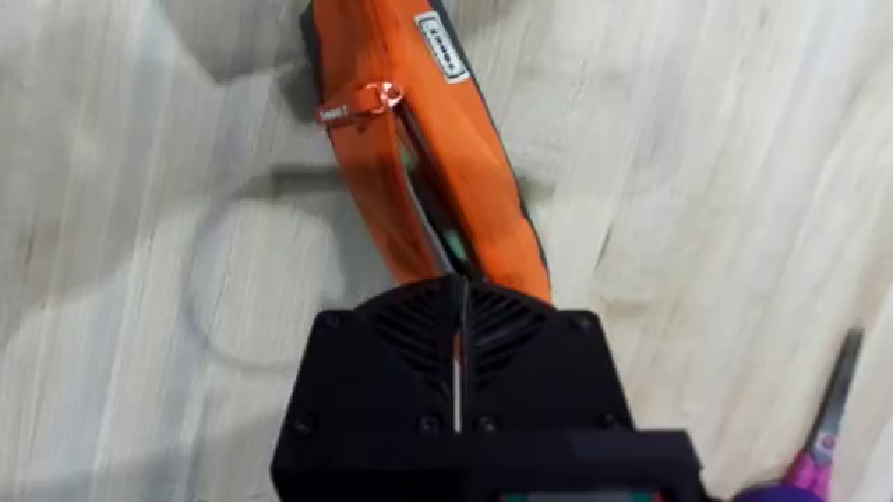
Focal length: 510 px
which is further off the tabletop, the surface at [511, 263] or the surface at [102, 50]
the surface at [511, 263]
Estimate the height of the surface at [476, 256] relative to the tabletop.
10.2 centimetres
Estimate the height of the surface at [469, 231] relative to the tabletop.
10.0 centimetres
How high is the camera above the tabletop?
31.8 centimetres
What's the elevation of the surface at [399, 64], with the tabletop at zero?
9.4 centimetres
